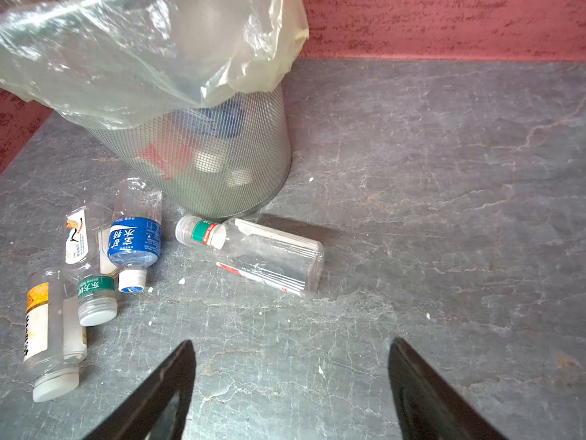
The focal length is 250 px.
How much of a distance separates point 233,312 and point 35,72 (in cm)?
28.3

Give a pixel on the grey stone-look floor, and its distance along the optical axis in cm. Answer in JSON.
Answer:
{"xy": [455, 209], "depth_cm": 34.4}

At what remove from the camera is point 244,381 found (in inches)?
11.67

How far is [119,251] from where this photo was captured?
0.32 m

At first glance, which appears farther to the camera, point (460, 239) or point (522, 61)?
point (522, 61)

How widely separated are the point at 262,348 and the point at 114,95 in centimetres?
28.1

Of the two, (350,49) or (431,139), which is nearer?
(431,139)

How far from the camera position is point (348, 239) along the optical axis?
1.144 feet

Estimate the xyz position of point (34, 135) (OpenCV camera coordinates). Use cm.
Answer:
(-59.2, -18.2, 55.0)

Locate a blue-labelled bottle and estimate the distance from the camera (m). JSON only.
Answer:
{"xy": [135, 239], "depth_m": 0.331}

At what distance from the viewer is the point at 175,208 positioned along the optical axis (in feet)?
1.36

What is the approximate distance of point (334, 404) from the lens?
27.6 centimetres

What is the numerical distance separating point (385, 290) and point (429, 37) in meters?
0.45

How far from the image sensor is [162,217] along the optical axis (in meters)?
0.41

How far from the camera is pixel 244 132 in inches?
10.73

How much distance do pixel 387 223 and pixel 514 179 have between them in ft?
0.60

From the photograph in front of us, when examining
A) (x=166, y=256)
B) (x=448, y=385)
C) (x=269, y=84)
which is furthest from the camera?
(x=166, y=256)

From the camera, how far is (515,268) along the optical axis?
30.5 centimetres

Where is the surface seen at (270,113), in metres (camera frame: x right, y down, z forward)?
(-0.028, -0.119, 0.292)
